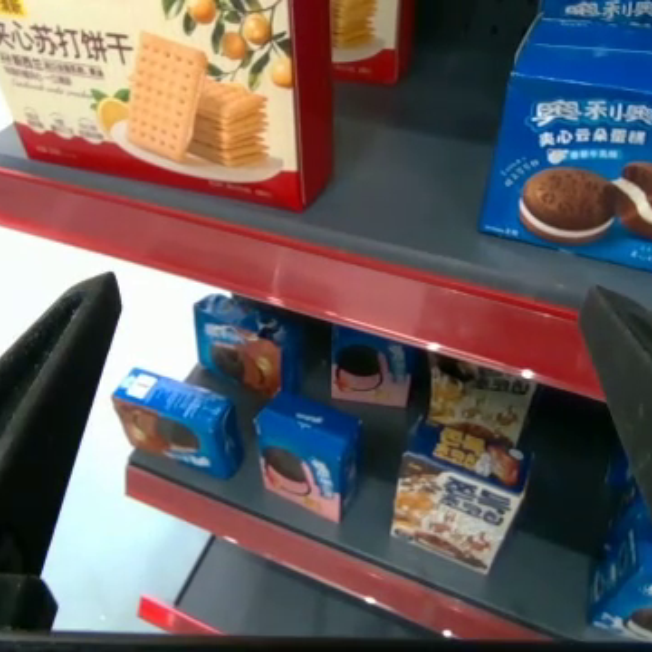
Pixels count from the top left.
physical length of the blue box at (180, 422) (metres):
0.152
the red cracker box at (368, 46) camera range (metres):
0.444
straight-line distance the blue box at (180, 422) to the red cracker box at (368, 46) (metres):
0.413
